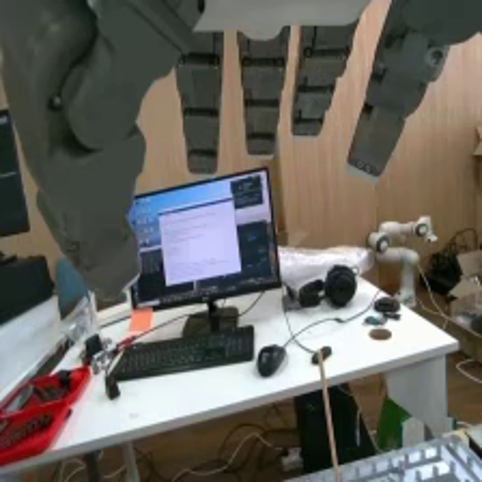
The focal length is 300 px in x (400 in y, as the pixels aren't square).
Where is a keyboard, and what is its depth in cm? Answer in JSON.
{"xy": [237, 345], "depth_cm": 90.5}
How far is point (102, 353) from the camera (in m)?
1.01
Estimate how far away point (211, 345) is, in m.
0.93
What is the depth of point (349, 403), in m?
1.04
